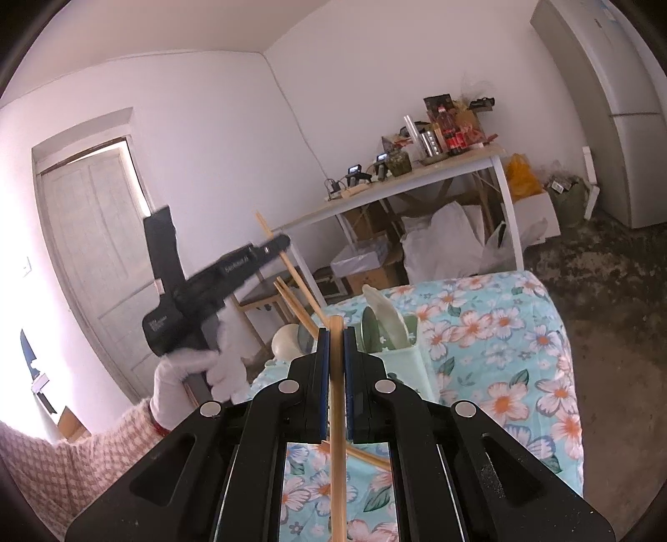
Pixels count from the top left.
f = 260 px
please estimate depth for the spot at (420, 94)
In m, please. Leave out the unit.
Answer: 1.570
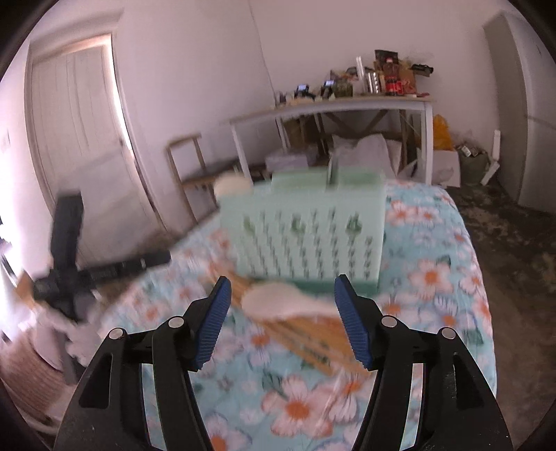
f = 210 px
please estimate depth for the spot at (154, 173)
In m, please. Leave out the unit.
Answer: 1.321
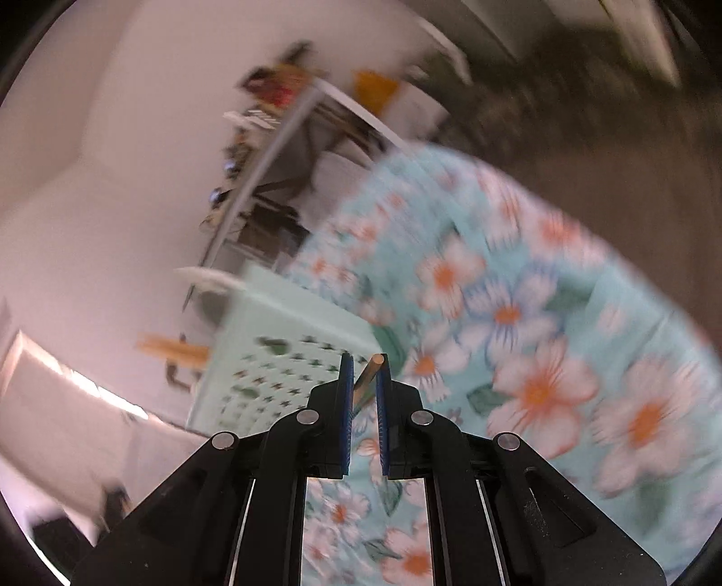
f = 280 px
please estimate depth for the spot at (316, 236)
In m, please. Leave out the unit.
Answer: 0.430
